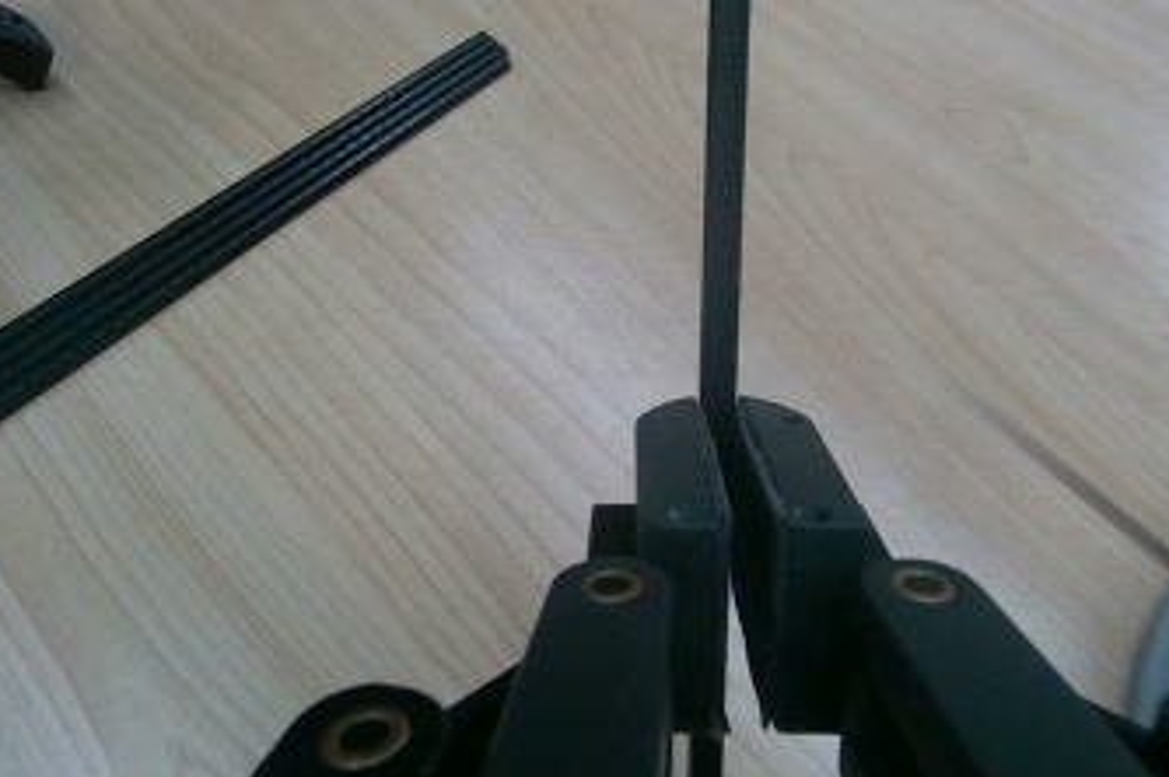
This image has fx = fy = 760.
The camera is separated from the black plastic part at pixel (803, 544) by 9 centimetres.
